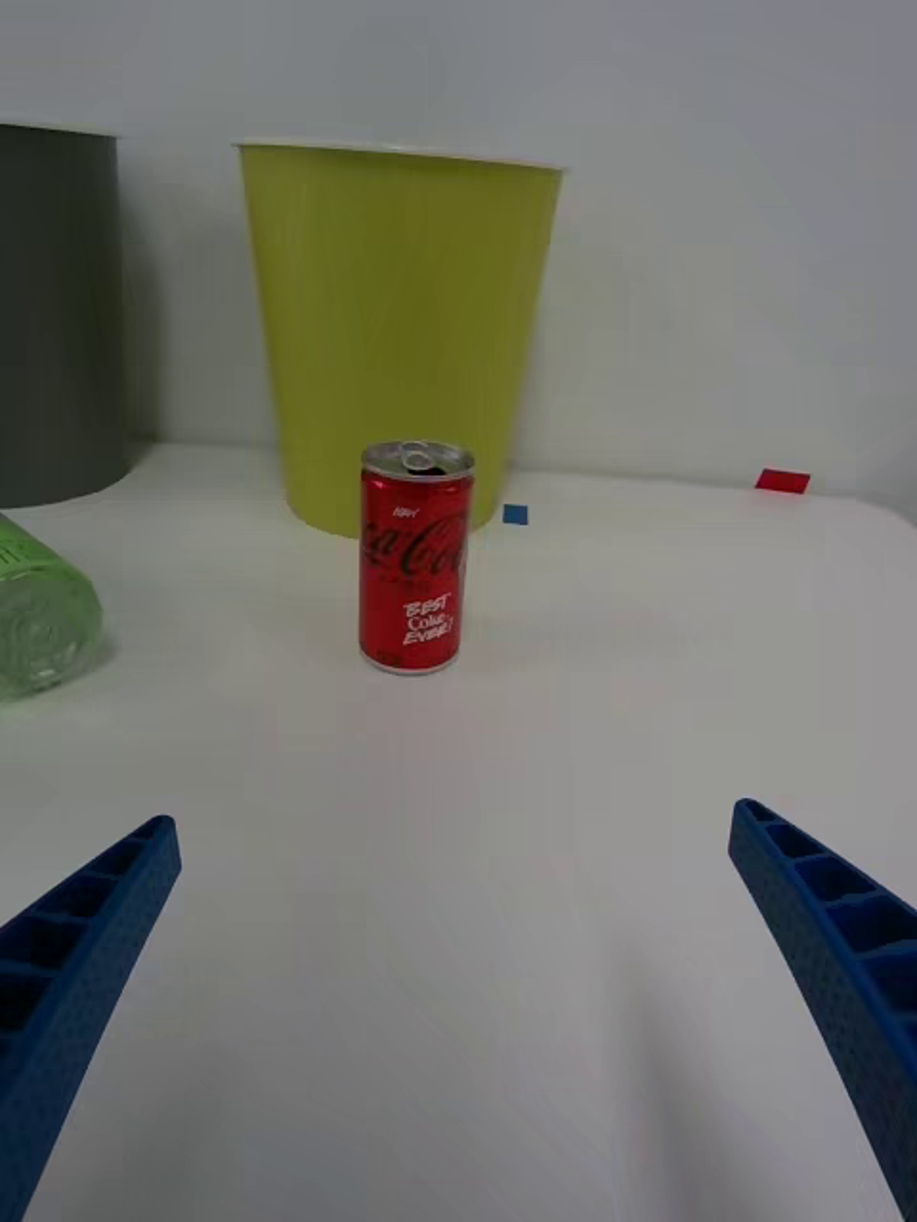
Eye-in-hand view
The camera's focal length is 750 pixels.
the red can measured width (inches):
1.9
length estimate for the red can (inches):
4.4
